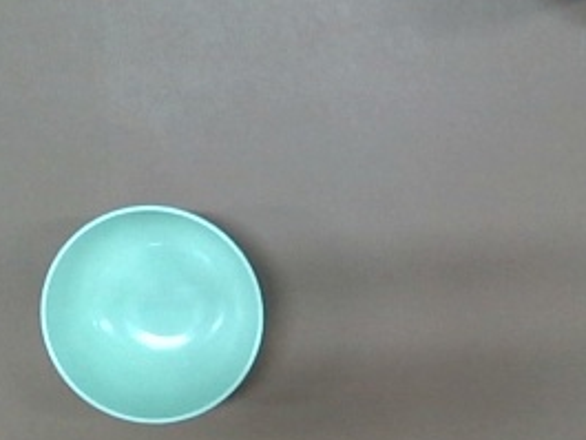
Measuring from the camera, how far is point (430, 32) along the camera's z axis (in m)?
0.546

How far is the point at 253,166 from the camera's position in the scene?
0.561 metres

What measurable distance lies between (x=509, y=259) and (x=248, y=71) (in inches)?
8.27

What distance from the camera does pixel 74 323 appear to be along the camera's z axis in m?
0.540

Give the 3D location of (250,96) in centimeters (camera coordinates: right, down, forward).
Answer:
(-2.7, -8.0, 55.5)

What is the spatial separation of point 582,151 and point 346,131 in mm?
154

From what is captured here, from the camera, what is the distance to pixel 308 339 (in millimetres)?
573

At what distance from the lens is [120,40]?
0.553 meters

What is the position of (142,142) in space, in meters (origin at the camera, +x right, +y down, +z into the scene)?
(-0.098, -0.051, 0.562)

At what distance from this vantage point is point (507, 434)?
1.885 ft

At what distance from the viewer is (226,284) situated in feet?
1.813

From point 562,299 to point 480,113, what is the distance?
135mm

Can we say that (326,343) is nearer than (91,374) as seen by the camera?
No

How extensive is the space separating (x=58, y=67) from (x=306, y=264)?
0.674 feet

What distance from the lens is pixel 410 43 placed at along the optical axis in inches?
21.55

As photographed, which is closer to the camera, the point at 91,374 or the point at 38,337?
the point at 91,374

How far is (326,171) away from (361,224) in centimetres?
4.2

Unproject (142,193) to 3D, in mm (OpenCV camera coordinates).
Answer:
(-99, -17, 566)

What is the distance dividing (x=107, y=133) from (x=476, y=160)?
241 mm

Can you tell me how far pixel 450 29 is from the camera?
1.790 ft
